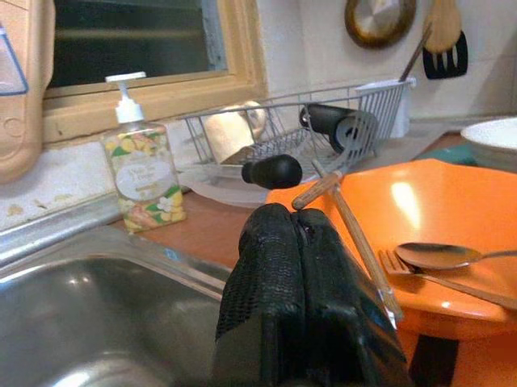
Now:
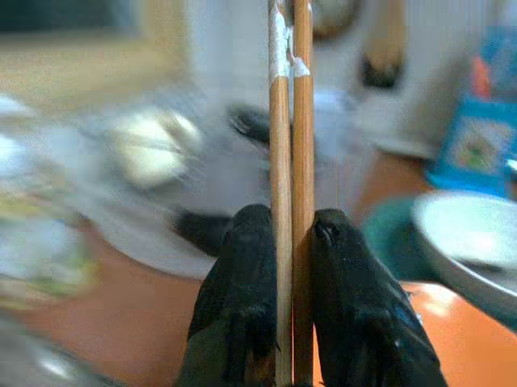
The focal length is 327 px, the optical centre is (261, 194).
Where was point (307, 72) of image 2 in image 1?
moved
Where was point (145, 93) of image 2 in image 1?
[228, 107]
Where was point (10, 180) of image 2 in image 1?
[129, 128]
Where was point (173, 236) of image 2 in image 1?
[243, 188]
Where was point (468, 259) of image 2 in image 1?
out of view
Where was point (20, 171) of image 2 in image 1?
[135, 123]
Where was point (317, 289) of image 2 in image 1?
on the gripper
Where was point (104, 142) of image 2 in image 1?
[196, 135]
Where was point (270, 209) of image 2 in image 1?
on the gripper
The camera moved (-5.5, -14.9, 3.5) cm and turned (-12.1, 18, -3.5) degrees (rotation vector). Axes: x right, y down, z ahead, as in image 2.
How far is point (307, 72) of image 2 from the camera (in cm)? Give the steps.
In image 1: it moved, so can't triangulate
Estimated depth ≈ 10.3 cm
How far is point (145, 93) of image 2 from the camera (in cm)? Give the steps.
In image 1: (228, 107)
Lens distortion: small
Corrected for the turn = (228, 107) rotated by (12.1, -18, 3.5) degrees = (117, 9)
Parallax in y = 9 − 93 = -84 px
Pixels from centre = 9 − 194 = -185 px
Depth = (focal length × move down − pixels from centre × move ahead) / parallax = (327 × (-14.9) − (-185) × 3.5) / (-84) = (-4872.3 − (-647.5)) / (-84) = -4224.8 / (-84) = 50.3 cm
